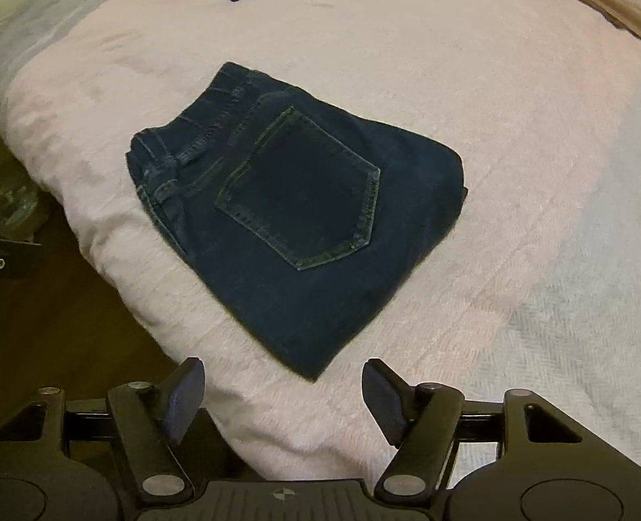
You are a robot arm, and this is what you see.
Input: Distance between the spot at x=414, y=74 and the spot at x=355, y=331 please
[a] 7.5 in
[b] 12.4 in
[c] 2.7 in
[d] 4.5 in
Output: b
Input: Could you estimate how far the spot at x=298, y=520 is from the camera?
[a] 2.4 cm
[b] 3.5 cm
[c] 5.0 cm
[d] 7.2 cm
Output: c
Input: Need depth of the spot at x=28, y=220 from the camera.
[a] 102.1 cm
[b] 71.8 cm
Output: a
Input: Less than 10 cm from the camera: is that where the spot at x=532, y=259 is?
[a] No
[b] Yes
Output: a
